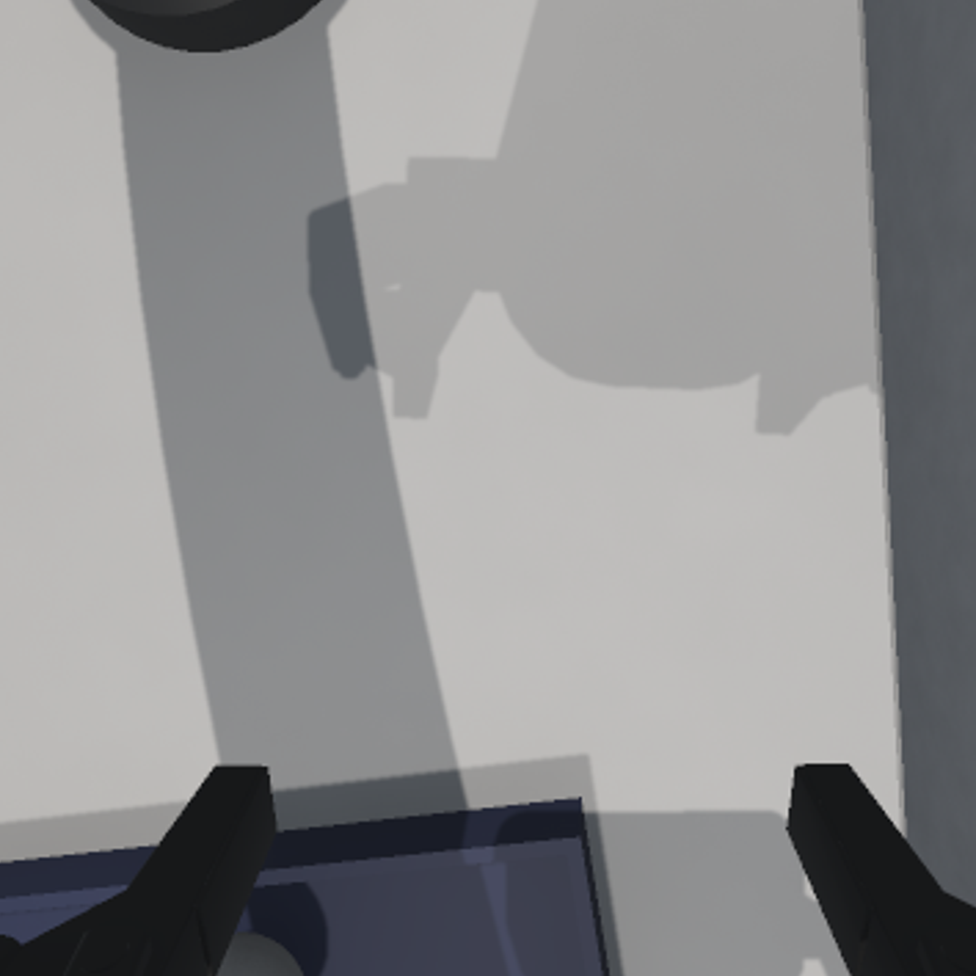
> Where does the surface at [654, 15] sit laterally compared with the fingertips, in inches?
Should be 1.2 inches to the right.
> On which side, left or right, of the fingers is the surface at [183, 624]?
I'd say left.
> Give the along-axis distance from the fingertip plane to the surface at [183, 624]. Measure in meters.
Roughly 0.098 meters.
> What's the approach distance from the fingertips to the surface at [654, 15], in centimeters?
About 13.1 centimeters along the axis.
